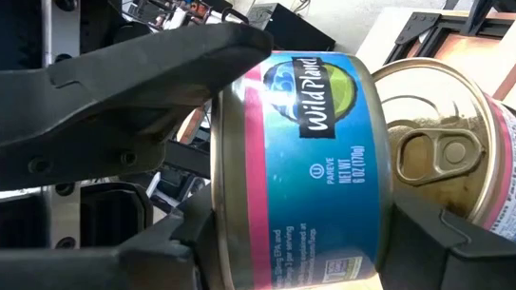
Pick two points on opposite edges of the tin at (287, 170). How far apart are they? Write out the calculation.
Actual span ≈ 4.4 cm
Endpoints: (212, 180), (389, 157)
Span in pixels = sqrt((389 - 212)^2 + (180 - 157)^2) = 178 px
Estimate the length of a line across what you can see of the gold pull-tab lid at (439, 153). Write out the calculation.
Actual span ≈ 1.7 cm
Endpoints: (439, 128), (439, 180)
Span in pixels = 180 - 128 = 52 px
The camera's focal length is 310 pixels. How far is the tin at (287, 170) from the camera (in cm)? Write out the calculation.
Depth = focal length * actual span / span in pixels = 310 * 4.4 / 178 = 7.7 cm
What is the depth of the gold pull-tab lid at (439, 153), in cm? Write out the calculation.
Depth = focal length * actual span / span in pixels = 310 * 1.7 / 52 = 10.1 cm
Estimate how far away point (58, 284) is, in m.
0.037
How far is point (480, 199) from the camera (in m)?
0.089
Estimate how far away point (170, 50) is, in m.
0.069
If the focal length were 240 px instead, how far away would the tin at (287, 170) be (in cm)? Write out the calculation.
Depth = focal length * actual span / span in pixels = 240 * 4.4 / 178 = 5.9 cm
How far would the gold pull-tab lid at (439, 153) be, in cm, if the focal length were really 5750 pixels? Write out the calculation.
Depth = focal length * actual span / span in pixels = 5750 * 1.7 / 52 = 188.0 cm
